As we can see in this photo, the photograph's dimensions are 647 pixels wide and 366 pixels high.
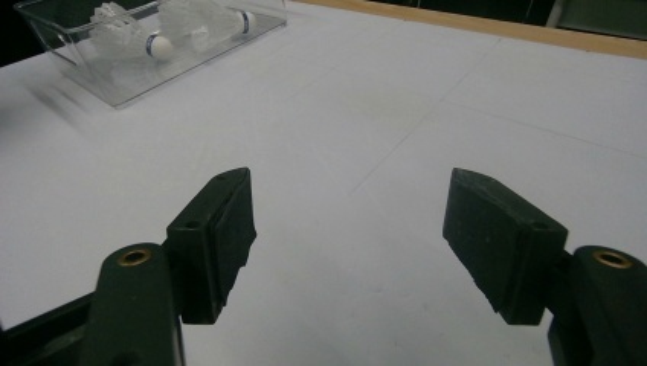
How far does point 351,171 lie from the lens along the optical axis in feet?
0.750

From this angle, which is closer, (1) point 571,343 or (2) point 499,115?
(1) point 571,343

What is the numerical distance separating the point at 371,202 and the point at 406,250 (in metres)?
0.040

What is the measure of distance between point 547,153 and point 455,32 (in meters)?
0.205

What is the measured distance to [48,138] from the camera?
29.3 cm

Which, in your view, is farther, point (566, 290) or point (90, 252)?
point (90, 252)

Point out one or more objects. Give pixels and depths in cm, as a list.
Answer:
- tray (115, 87): 31.0 cm
- shuttlecock (157, 44): 32.0 cm

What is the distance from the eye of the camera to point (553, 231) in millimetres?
70

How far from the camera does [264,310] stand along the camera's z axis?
0.166 metres

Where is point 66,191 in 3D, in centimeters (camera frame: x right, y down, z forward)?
(-18.9, 0.5, 24.2)

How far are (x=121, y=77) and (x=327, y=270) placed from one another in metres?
0.276

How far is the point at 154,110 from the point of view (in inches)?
12.23

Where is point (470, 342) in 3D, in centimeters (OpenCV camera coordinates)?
(6.5, 7.0, 14.5)

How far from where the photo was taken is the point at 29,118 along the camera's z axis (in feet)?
1.051

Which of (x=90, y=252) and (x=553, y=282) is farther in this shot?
(x=90, y=252)

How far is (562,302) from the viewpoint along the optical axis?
0.069 m

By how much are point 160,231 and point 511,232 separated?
7.80 inches

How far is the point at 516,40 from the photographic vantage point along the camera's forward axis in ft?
1.116
